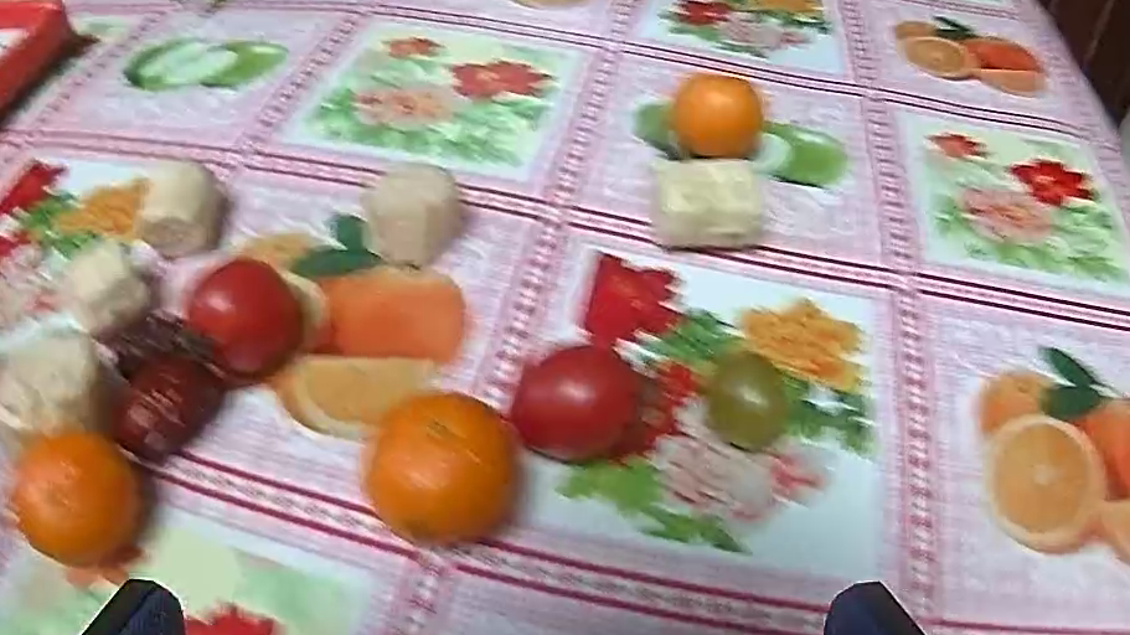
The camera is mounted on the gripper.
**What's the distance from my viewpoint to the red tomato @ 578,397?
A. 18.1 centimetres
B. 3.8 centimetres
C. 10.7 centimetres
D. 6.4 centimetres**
A

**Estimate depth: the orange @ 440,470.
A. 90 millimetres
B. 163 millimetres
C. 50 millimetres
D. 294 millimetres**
B

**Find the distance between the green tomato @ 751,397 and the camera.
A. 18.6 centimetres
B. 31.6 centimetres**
A

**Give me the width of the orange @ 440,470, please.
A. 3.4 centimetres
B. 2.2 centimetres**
A

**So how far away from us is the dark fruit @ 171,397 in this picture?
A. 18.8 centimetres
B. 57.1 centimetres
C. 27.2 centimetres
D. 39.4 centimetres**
A

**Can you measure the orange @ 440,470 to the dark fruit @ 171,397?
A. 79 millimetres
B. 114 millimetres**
A

